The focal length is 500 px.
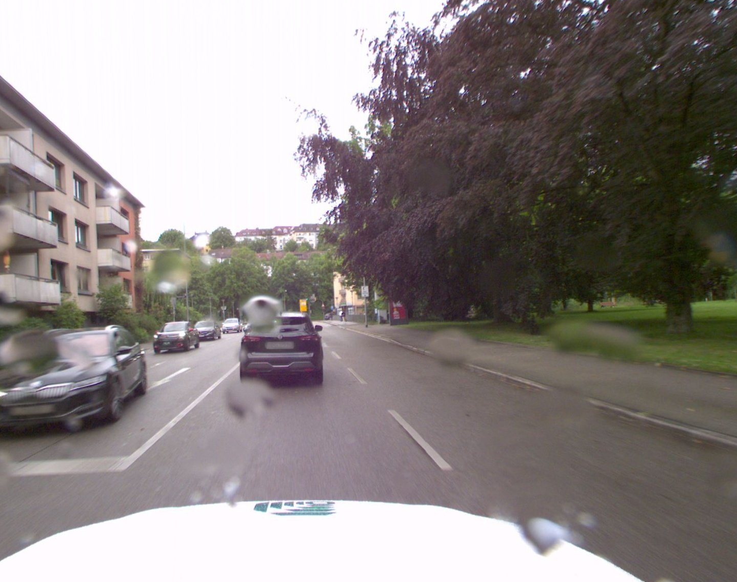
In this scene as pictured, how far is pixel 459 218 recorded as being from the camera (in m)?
20.4

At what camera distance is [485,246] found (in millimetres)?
29111

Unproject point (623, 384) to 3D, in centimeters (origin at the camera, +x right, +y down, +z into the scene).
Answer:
(438, 165, 960)

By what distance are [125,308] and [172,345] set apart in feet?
46.6

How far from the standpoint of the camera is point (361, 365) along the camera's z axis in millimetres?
14507

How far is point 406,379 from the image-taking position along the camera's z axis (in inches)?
447

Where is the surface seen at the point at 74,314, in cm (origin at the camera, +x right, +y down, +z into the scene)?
(-1492, 112, 2304)

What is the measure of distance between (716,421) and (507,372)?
17.6ft

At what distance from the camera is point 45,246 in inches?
853

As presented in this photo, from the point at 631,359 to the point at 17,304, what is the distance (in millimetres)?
22499

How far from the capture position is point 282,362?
990 centimetres

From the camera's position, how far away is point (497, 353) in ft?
52.8

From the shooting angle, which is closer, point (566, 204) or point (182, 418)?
point (182, 418)

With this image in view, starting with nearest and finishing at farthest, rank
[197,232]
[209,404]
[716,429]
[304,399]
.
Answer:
1. [716,429]
2. [209,404]
3. [304,399]
4. [197,232]

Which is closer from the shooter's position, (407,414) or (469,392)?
(407,414)

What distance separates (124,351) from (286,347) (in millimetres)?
3134

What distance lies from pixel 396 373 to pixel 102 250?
25.8 meters

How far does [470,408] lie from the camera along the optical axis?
820 cm

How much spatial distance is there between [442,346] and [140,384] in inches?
483

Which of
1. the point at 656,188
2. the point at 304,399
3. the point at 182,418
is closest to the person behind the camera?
the point at 182,418

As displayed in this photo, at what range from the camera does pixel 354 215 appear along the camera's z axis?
2626cm

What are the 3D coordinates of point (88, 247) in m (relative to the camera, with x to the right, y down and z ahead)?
(-17.68, -2.70, 28.99)

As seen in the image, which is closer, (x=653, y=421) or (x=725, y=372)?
(x=653, y=421)
